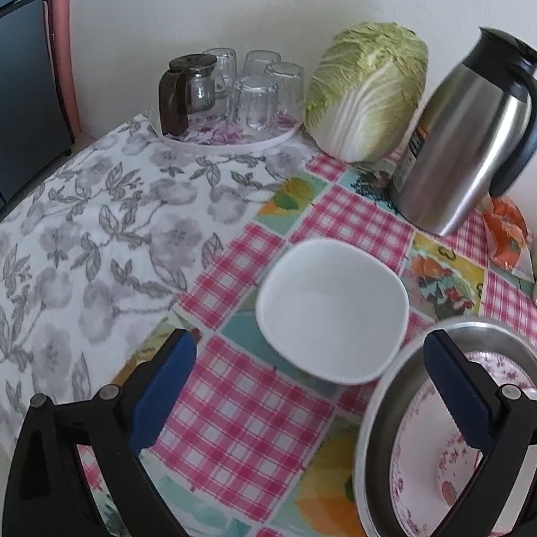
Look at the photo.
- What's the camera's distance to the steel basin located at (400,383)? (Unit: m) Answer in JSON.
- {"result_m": 0.180}
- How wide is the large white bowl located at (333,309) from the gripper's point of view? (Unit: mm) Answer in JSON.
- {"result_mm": 111}
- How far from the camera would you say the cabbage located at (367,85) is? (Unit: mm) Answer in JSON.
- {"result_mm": 284}
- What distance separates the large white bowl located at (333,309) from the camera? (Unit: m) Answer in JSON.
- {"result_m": 0.266}
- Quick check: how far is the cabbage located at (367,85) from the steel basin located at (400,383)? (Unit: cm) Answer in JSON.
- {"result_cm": 30.4}
